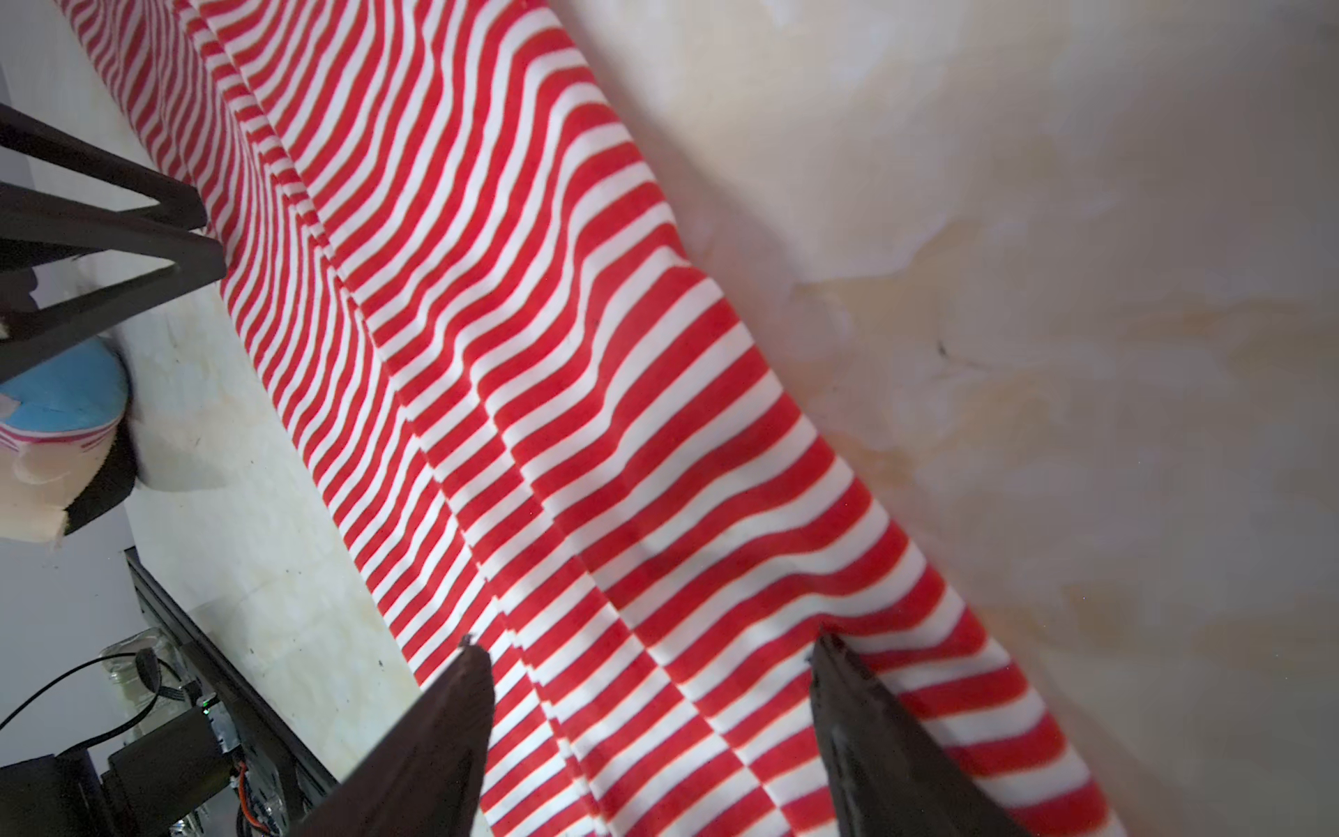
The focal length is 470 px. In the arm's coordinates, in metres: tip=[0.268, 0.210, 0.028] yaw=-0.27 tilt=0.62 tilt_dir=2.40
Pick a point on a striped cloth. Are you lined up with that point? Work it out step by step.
Striped cloth: at (588, 495)
Where the gripper would land, going straight down: (687, 638)
Offset right in the image ~ -0.027 m
Offset up in the image ~ 0.027 m
Image right, in the arm's axes = (cos(yaw), sin(yaw)) = (cos(-0.27), sin(-0.27)) = (0.964, -0.267)
Image up, in the arm's axes = (-sin(yaw), cos(yaw)) = (0.267, 0.964)
Move = offset right * image right + offset up * image up = -0.027 * (0.964, -0.267) + 0.027 * (0.267, 0.964) = (-0.019, 0.033) m
Goal = tip + move = (0.268, 0.210) + (-0.019, 0.033) = (0.249, 0.243) m
Length of the move = sqrt((-0.019)**2 + 0.033**2) = 0.038 m
Lined up (within 0.02 m)? 0.038 >= 0.02, so no
